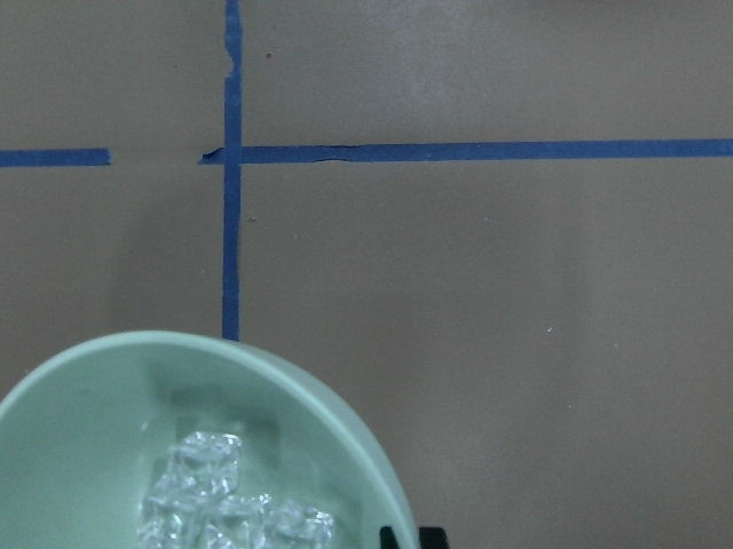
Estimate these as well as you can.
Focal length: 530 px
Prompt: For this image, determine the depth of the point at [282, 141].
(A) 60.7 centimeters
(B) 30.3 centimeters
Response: B

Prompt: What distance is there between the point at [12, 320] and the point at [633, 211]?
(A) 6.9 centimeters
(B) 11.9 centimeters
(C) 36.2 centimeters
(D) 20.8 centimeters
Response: C

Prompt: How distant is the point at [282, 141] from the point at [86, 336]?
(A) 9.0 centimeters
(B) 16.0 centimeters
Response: B

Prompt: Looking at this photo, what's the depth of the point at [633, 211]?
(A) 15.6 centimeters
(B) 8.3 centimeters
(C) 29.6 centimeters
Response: C

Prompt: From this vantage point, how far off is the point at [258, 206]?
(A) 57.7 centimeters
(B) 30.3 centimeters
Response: B

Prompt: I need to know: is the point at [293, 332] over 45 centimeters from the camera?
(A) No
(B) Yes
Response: A

